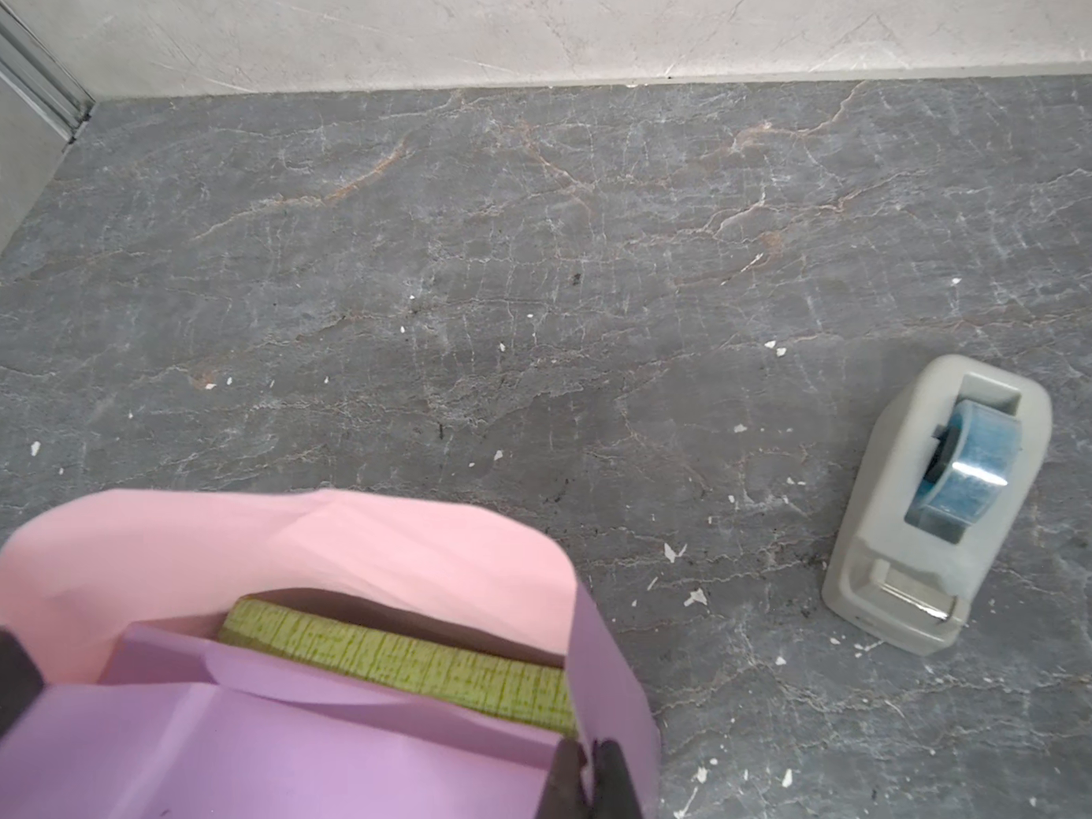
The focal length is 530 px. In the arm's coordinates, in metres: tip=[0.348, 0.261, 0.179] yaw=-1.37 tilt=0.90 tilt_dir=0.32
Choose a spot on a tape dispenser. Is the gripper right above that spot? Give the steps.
Tape dispenser: pixel (934, 513)
Going straight down, the gripper lands at: (644, 733)
Offset right in the picture: about 0.129 m
Offset up in the picture: about 0.078 m
Picture right, in the arm's axes = (cos(yaw), sin(yaw)) = (cos(-1.37), sin(-1.37)) = (0.199, -0.980)
Picture up, in the arm's axes = (-sin(yaw), cos(yaw)) = (0.980, 0.199)
Move = offset right * picture right + offset up * picture up = 0.129 * (0.199, -0.980) + 0.078 * (0.980, 0.199) = (0.102, -0.111) m
New position = tip + move = (0.348, 0.261) + (0.102, -0.111) = (0.450, 0.150) m
Length of the move = sqrt(0.102^2 + (-0.111)^2) = 0.151 m
Lined up (within 0.02 m)? 0.151 >= 0.02, so no
